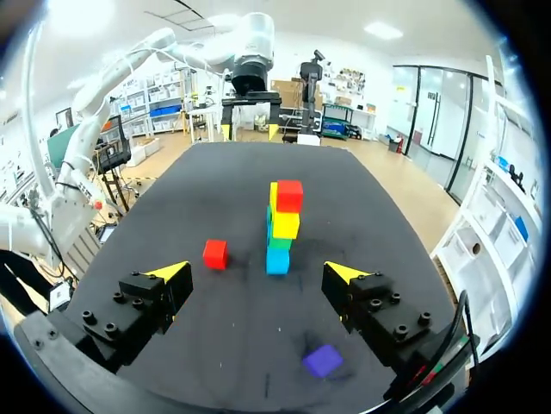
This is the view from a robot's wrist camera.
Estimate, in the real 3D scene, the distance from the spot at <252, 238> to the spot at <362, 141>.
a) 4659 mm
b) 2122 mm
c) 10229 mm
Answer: a
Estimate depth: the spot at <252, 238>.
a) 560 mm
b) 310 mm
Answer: b
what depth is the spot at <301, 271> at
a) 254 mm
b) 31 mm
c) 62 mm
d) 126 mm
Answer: a
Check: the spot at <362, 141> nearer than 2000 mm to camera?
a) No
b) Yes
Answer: a
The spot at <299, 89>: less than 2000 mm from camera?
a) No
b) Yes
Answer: a
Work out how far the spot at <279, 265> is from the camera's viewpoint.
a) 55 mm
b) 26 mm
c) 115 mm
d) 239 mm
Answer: d
